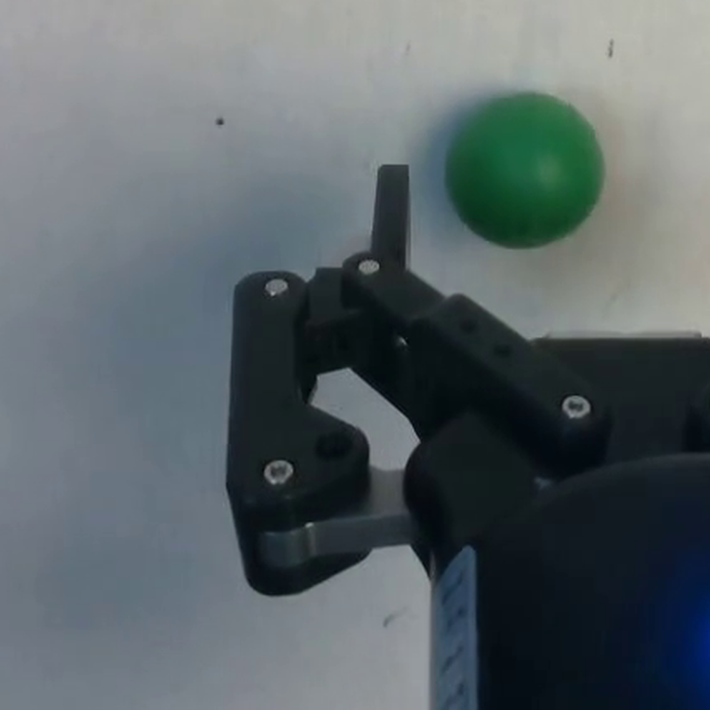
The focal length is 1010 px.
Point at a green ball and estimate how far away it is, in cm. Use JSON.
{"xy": [524, 168], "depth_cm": 26.5}
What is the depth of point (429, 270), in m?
0.325
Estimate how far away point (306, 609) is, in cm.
41.4
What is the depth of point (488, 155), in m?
0.267
